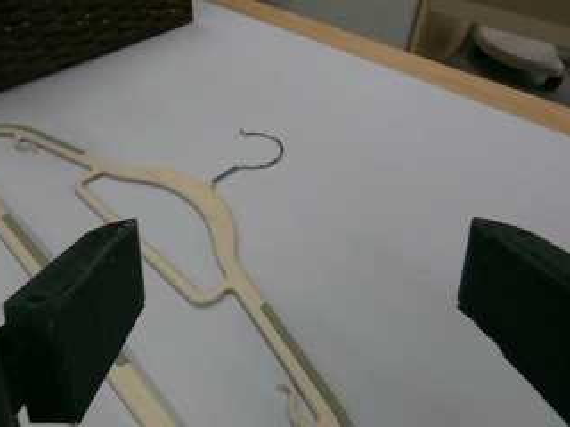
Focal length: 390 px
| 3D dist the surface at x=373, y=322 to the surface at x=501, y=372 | 68 mm |
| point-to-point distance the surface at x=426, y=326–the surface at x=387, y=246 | 58 mm |
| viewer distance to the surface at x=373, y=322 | 221 mm |
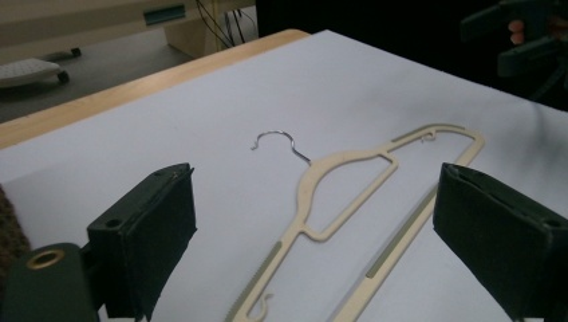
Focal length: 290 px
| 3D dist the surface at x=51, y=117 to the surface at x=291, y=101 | 343 mm |
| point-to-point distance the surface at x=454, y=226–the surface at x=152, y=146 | 334 mm |
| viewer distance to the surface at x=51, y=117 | 410 mm |
